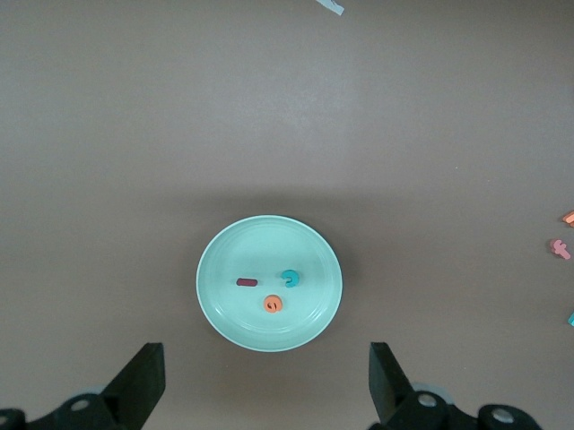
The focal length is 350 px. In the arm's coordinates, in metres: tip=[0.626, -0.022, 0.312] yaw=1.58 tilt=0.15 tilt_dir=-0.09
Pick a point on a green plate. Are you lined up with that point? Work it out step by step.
Green plate: pixel (269, 242)
Where the gripper would land: (285, 210)
Error right in the picture ≈ -0.022 m
Error up in the picture ≈ -0.043 m
Picture right, in the arm's axes = (cos(yaw), sin(yaw)) = (cos(1.58), sin(1.58)) = (-0.009, 1.000)
Picture up, in the arm's axes = (-sin(yaw), cos(yaw)) = (-1.000, -0.009)
Move = error right · picture right + error up · picture up = -0.022 · (-0.009, 1.000) + (-0.043) · (-1.000, -0.009) = (0.043, -0.022) m
Target = tip + move = (0.626, -0.022) + (0.043, -0.022) = (0.669, -0.044) m
Length of the move = √(0.043² + (-0.022)²) = 0.048 m
Lined up (within 0.02 m)? 0.048 ≥ 0.02, so no
